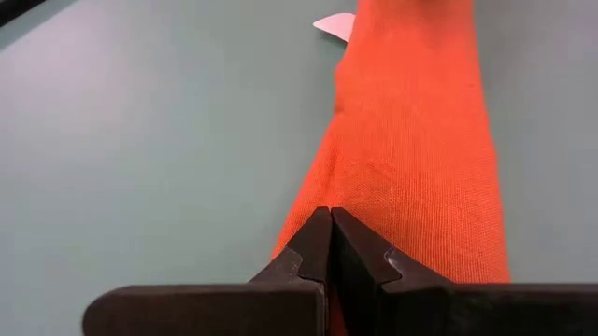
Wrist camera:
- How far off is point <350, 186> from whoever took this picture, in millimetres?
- 126 millimetres.
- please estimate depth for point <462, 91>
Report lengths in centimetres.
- 14.8 centimetres from the camera.
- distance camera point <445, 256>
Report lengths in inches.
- About 4.3 inches.
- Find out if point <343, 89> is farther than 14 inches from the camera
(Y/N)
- N.
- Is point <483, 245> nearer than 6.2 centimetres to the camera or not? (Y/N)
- N.
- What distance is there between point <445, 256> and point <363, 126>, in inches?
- Just about 2.6 inches.
